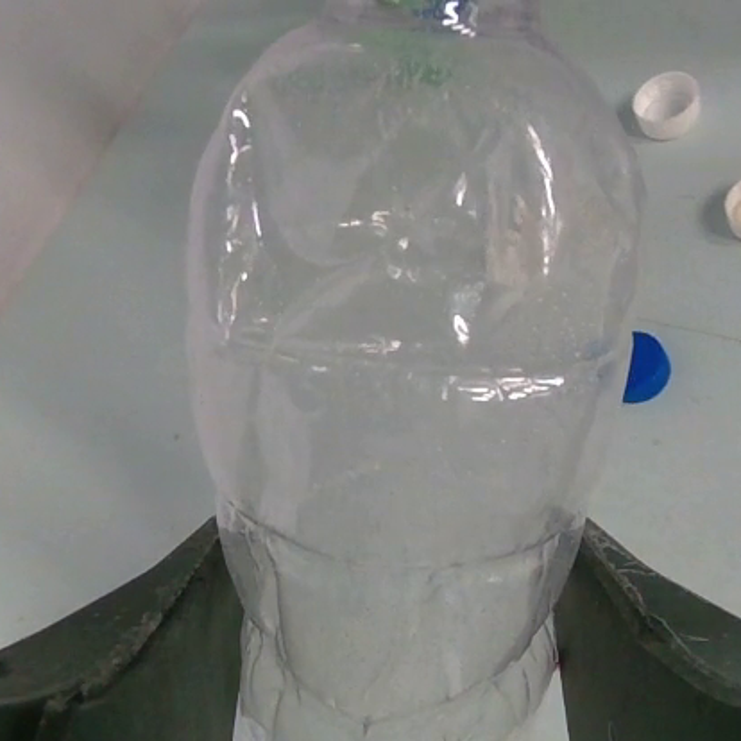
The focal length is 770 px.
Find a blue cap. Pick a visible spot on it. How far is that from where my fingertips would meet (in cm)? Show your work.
Where the fingertips would meet: pixel (409, 522), depth ≈ 14.9 cm
Blue cap: pixel (652, 362), depth ≈ 33.4 cm
Forward = object depth − fingertip depth = 33.4 − 14.9 = 18.5 cm
Right of the fingertips ≈ 10.2 cm
Down from the fingertips ≈ -4.8 cm
Straight-line distance = √(forward² + right² + down²) = √(18.5² + 10.2² + (-4.8)²) = 21.7 cm
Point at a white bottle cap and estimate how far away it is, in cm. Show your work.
Location: (666, 99)
Opposite edges: (632, 105), (698, 105)
Apparent span = 698 − 632 = 66 px
Real span ≈ 3.2 cm
Distance = focal length × real span / apparent span = 770 × 3.2 / 66 = 37.3 cm
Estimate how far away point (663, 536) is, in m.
0.311
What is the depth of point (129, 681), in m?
0.076
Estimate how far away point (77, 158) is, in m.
0.624
